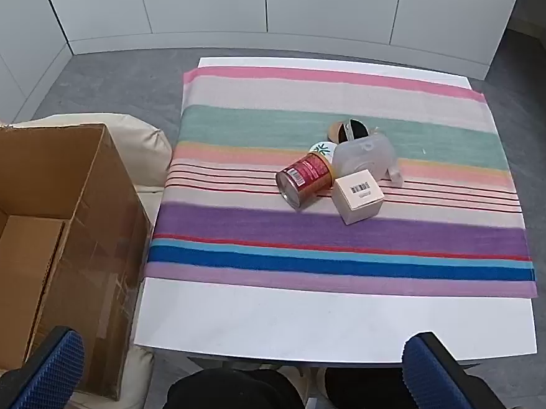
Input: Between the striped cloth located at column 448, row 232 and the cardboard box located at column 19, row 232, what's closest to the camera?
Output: Should be the striped cloth.
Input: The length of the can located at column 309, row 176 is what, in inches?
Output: It comes to about 3.1 in.
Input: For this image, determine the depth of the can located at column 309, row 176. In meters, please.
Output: Maybe 0.490 m.
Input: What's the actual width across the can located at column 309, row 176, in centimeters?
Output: Roughly 5.1 cm.
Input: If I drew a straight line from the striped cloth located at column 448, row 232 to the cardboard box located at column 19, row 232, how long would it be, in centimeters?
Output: ~68.4 cm
